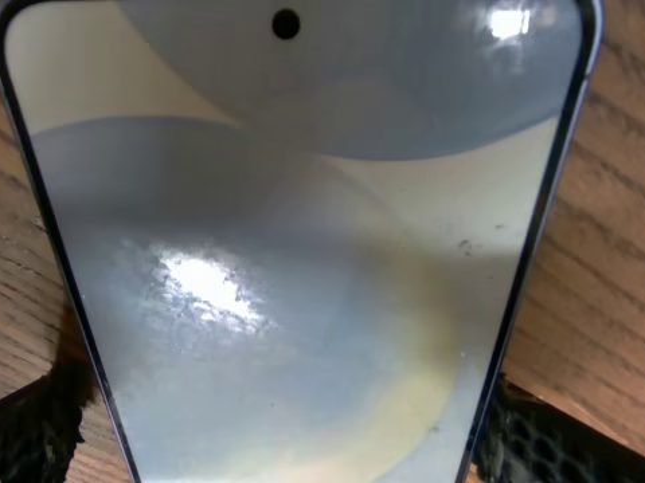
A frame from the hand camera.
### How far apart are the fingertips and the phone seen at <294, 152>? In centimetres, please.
Approx. 5.6cm

